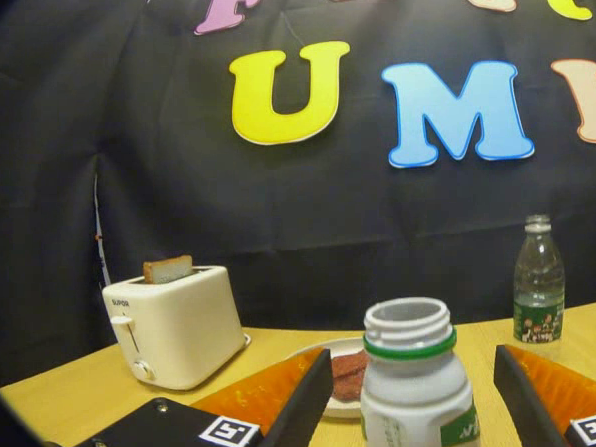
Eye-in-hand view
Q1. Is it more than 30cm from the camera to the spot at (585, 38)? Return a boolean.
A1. True

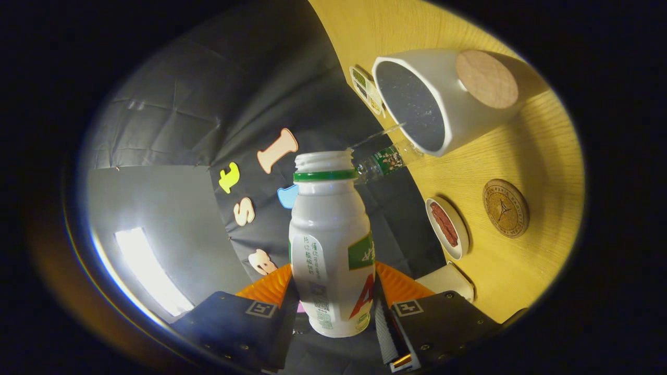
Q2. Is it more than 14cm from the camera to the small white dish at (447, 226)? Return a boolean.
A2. True

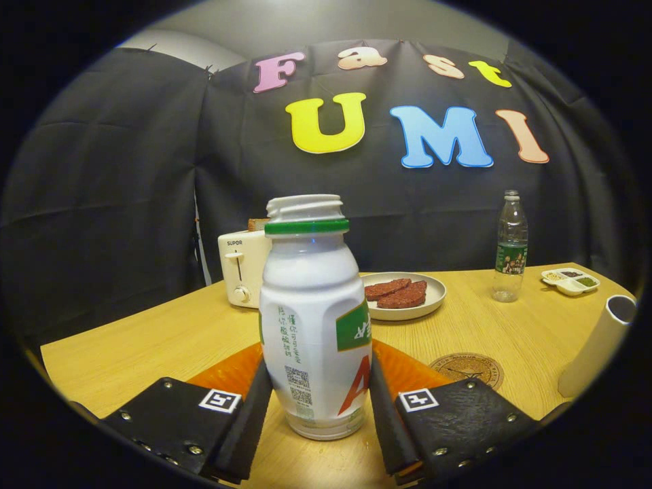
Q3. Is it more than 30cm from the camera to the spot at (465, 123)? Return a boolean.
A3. True

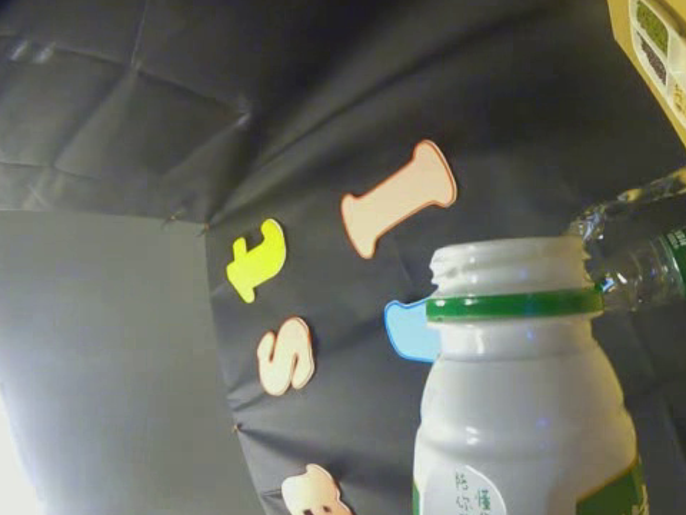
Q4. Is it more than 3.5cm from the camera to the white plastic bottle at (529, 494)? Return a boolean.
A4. True

